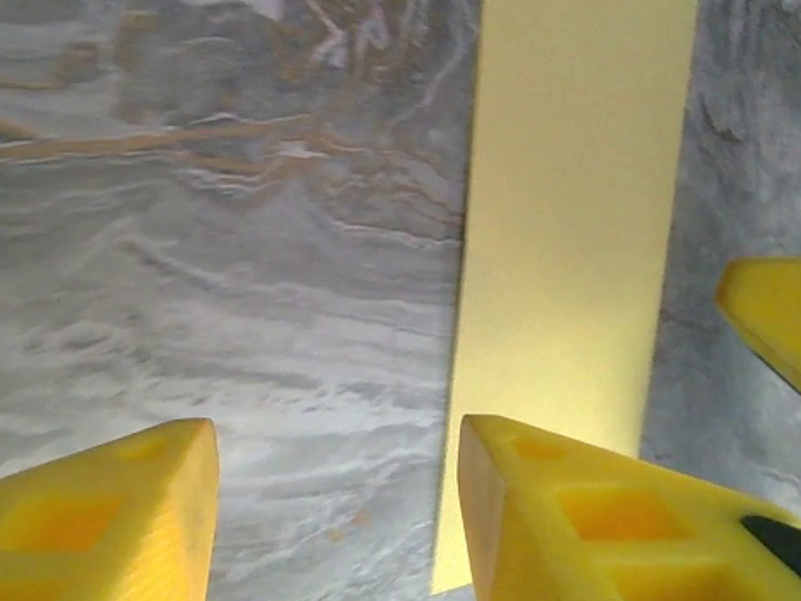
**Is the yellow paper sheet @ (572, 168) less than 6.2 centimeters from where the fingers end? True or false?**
false

